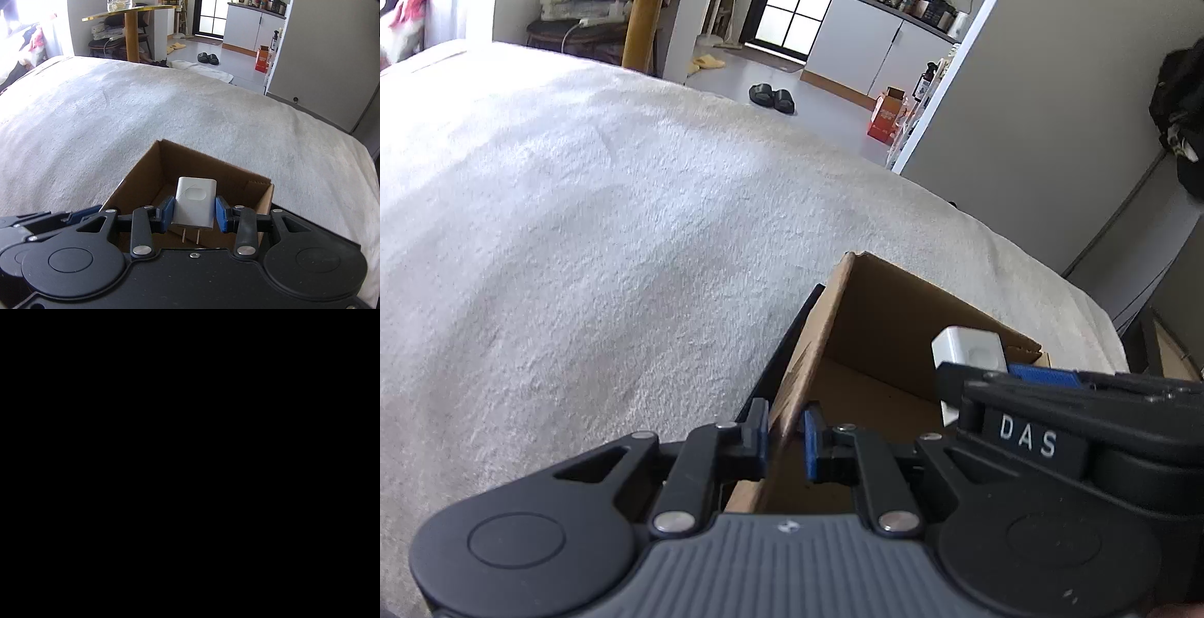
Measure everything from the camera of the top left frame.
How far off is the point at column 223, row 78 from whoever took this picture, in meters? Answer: 1.507 meters
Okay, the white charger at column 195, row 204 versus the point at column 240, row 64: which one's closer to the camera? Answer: the white charger at column 195, row 204
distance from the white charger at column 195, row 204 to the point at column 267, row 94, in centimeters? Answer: 152.3 centimeters
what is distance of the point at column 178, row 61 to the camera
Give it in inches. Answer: 67.3 inches
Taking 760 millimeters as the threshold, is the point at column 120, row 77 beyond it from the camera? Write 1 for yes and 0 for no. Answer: 0
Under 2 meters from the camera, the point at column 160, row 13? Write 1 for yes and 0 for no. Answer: 1
